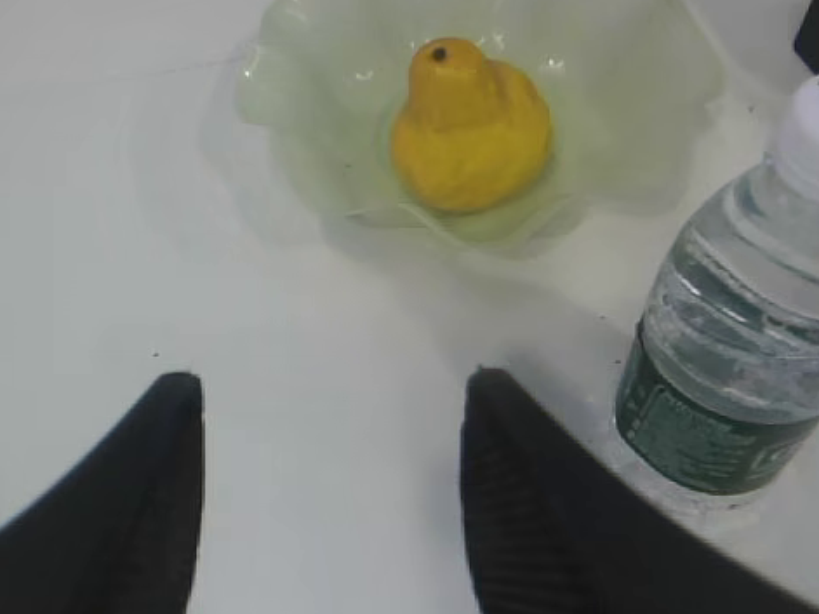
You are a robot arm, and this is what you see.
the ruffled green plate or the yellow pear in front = the yellow pear
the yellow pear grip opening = 0.07m
